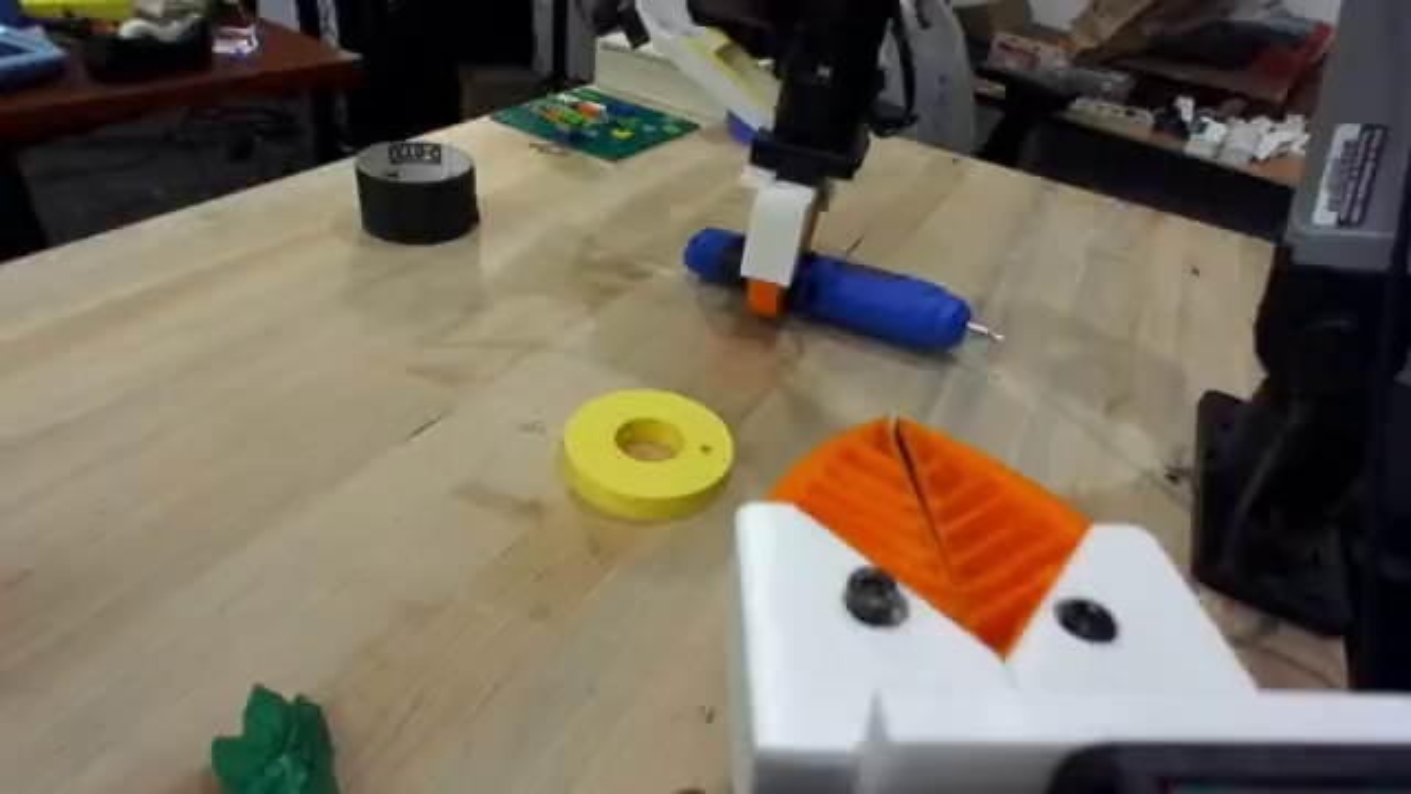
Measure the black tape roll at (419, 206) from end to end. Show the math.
Physical size ~ 8.1 cm
Edges: (360, 197), (474, 189)
Size in pixels = sqrt((474 - 360)**2 + (197 - 189)**2) = 114 px
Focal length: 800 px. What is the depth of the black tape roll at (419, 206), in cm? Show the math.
Depth = focal length * physical size / size in pixels = 800 * 8.1 / 114 = 56.8 cm
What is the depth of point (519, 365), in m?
0.490
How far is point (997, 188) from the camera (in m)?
0.866
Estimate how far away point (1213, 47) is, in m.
1.699
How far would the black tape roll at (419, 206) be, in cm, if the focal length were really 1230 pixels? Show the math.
Depth = focal length * physical size / size in pixels = 1230 * 8.1 / 114 = 87.4 cm
